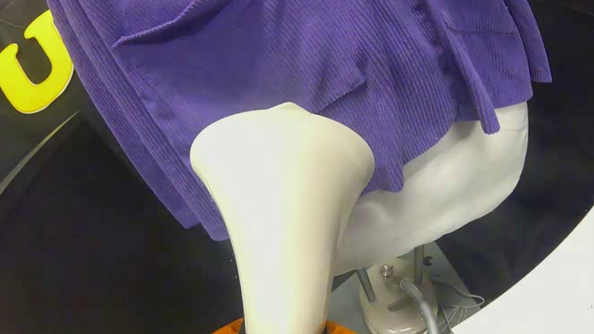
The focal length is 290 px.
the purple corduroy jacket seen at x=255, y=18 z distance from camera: 16 cm
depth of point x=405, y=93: 18 cm
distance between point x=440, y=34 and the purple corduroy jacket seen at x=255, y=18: 12 cm
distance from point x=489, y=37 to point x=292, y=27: 15 cm
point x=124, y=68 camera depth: 16 cm
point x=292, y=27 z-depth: 16 cm
